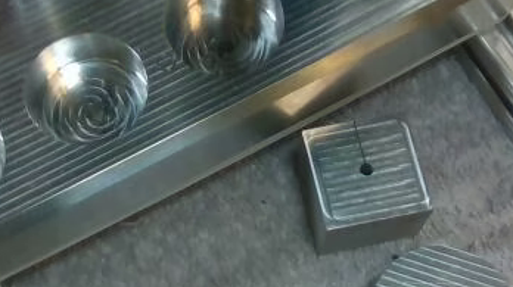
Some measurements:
How wide is the grey square block, for grasping purposes?
[a] 41 millimeters
[b] 68 millimeters
Answer: [a]
